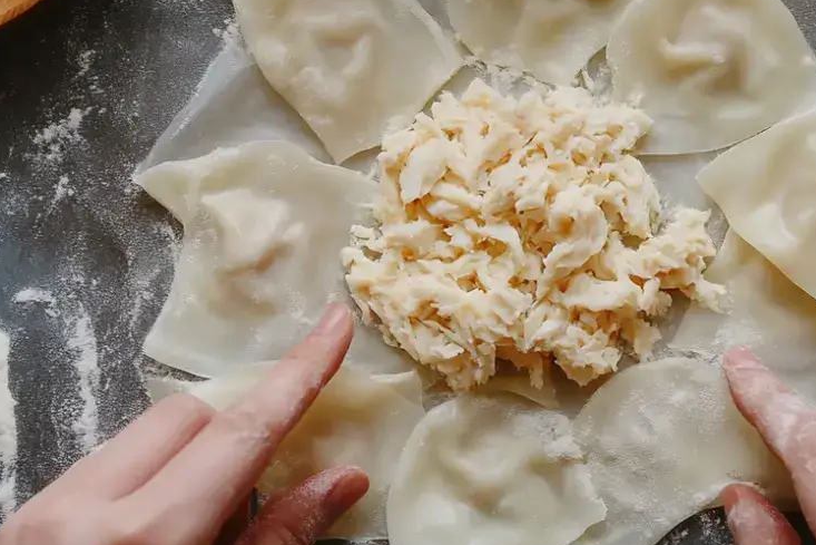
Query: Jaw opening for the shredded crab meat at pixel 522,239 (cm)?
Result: The shredded crab meat at pixel 522,239: about 11.4 centimeters.
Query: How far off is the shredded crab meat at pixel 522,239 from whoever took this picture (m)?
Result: About 0.451 meters.
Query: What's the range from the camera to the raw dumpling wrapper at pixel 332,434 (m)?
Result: I'd estimate 0.461 meters.
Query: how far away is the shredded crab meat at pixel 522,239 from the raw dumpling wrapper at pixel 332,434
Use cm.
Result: About 8.9 centimeters.
